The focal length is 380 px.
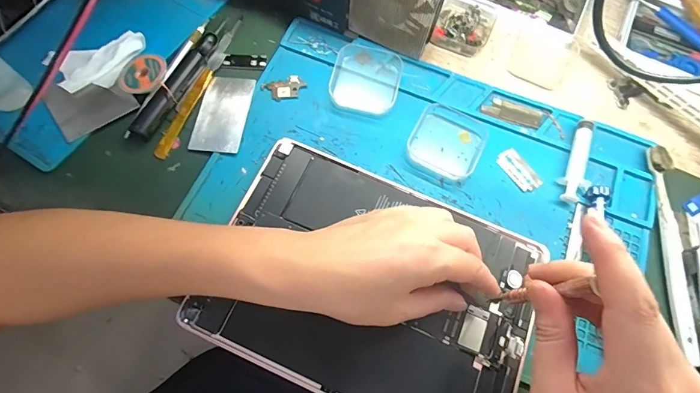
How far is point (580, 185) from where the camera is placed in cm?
33.4

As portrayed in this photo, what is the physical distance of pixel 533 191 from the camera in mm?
337

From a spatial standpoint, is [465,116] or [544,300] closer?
[544,300]

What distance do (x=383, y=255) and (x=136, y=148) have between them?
25.1 cm

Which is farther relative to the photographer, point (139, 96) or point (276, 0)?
point (276, 0)

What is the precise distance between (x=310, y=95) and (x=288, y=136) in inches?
1.93

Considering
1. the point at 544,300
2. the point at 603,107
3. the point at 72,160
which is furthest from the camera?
the point at 603,107

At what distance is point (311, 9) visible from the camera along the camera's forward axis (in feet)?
1.232

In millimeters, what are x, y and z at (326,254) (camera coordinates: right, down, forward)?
(-14, 36, 234)

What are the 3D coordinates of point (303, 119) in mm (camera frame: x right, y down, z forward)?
(-43, -72, 358)

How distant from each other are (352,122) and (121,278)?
0.223m

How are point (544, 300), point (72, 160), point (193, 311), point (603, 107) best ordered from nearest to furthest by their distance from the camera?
point (544, 300)
point (193, 311)
point (72, 160)
point (603, 107)

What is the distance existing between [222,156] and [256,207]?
59 millimetres

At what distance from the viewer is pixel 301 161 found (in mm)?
337

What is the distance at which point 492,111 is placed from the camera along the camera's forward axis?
0.368m

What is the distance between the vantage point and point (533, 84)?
38.7cm

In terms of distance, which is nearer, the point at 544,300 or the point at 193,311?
the point at 544,300

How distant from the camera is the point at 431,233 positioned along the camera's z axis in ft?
0.825

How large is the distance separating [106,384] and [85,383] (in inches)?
1.92

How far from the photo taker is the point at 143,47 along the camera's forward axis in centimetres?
36.7

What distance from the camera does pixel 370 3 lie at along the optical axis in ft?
1.161

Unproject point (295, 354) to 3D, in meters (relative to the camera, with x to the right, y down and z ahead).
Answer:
(-0.040, 0.118, 0.285)

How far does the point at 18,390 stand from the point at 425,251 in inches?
46.18
